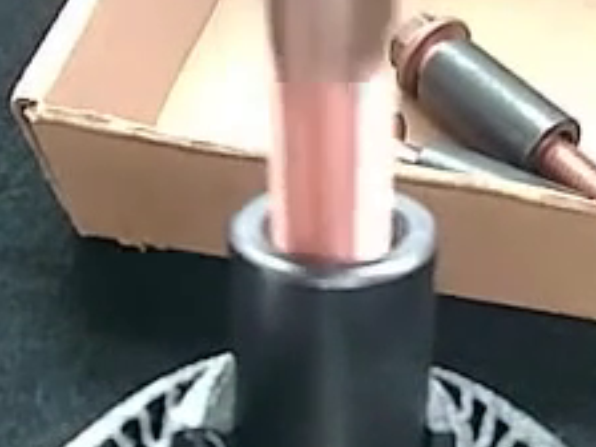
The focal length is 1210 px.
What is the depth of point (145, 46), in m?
0.279
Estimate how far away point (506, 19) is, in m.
0.301
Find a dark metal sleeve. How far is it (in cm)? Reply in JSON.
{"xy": [331, 341], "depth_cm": 10.9}
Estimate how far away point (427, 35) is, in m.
0.279
